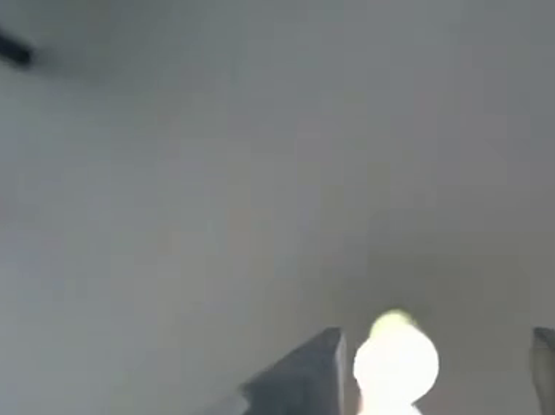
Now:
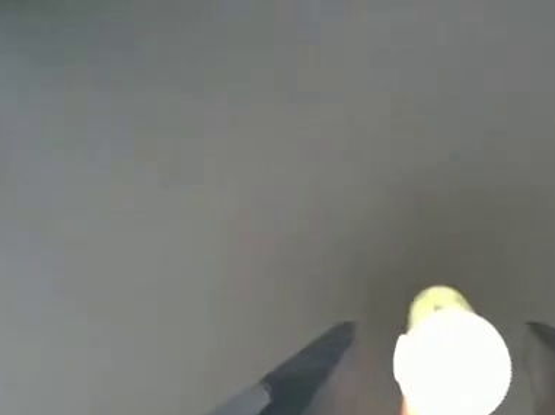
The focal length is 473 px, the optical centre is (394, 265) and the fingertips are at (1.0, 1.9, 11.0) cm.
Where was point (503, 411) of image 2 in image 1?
[433, 395]
